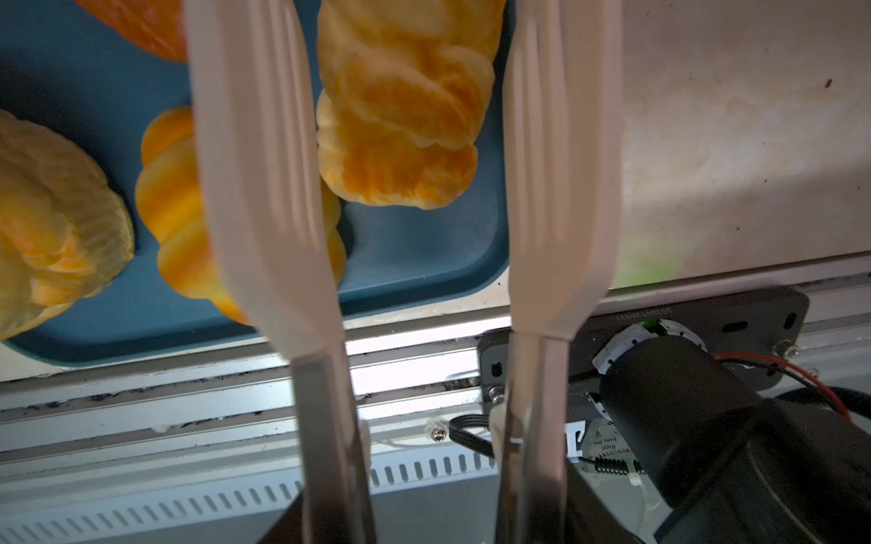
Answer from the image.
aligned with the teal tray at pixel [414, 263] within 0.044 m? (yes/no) Yes
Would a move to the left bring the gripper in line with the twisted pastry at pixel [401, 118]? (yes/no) Yes
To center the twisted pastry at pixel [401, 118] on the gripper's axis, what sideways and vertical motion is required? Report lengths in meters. Shift 0.011 m left and 0.083 m up.
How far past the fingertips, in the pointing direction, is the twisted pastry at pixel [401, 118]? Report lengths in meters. That'd be 0.040 m.
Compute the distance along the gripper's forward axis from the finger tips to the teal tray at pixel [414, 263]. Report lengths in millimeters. Approx. 83 mm.
